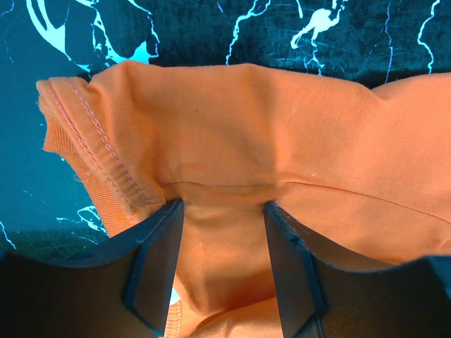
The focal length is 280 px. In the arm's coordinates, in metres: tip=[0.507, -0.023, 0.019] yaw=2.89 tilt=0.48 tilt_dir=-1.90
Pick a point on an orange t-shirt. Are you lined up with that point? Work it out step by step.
Orange t-shirt: pixel (226, 139)
Where the gripper would land: (223, 207)
Offset right in the picture ≈ 0.001 m
Offset up in the picture ≈ 0.040 m
Picture right, in the arm's axes = (cos(yaw), sin(yaw)) = (cos(2.89), sin(2.89)) = (-0.969, 0.249)
Picture up, in the arm's axes = (-sin(yaw), cos(yaw)) = (-0.249, -0.969)
Move = offset right × picture right + offset up × picture up = 0.001 × (-0.969, 0.249) + 0.040 × (-0.249, -0.969) = (-0.011, -0.039) m
Target = tip + move = (0.507, -0.023) + (-0.011, -0.039) = (0.496, -0.062) m
Length of the move = √((-0.011)² + (-0.039)²) = 0.041 m
Lined up (within 0.02 m)? 0.041 ≥ 0.02, so no
